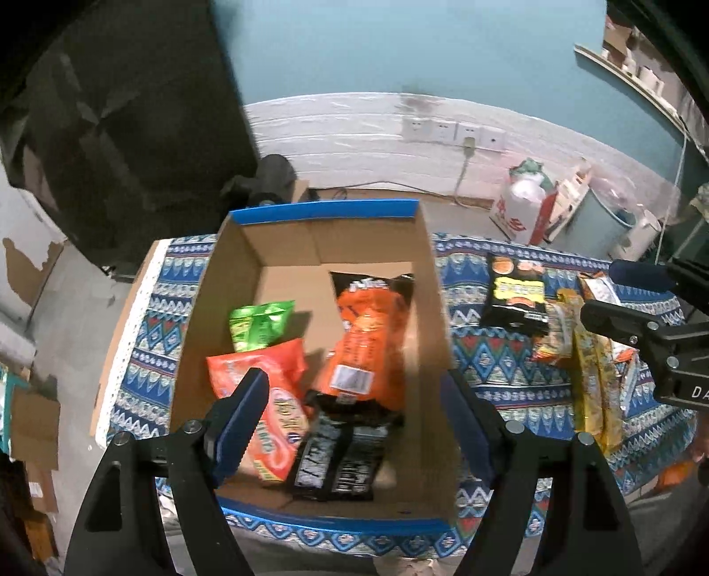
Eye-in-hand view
1. how much further back is the spot at (x=572, y=192) compared to the green bag at (x=262, y=324)
Answer in millimetres. Format: JSON
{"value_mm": 383}
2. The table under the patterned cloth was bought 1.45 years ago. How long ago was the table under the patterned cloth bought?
It was bought 1.45 years ago.
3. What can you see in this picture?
I can see an open container holding several snack bags on a table with a patterned cloth, with more packets lying to the right and gripper fingers in the foreground.
4. How far does the camera sit from the spot at (x=168, y=340)? Answer in millimetres. Format: JSON
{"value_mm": 338}
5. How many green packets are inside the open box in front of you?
There is one green packet inside the box.
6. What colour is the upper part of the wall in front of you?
The upper part of the wall is light blue.
